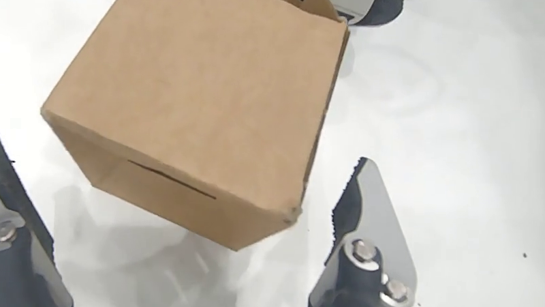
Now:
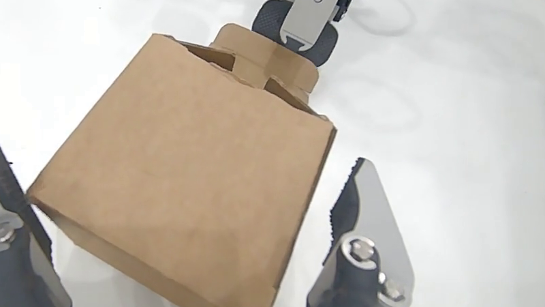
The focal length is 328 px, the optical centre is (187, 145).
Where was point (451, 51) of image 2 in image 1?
[480, 7]
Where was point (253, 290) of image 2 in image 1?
moved
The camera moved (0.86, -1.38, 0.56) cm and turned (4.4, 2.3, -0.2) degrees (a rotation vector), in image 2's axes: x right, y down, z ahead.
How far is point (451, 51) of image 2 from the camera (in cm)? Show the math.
Match in image 1: (480, 7)
Lens distortion: too large to triangulate
Depth: about 27.6 cm
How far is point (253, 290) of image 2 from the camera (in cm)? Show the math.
Match in image 1: it moved, so can't triangulate
Depth: about 9.5 cm
